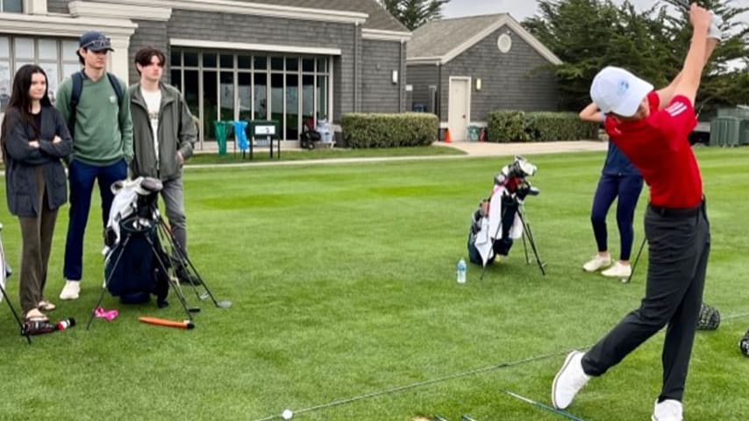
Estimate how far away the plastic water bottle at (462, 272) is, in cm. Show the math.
Edge pixels: (462, 258), (461, 283)
Physical span ≈ 21.5 cm
Apparent span = √((462 − 461)² + (283 − 258)²) = 25 px
Focal length ≈ 830 px
Depth = focal length × physical span / apparent span = 830 × 21.5 / 25 = 713.8 cm
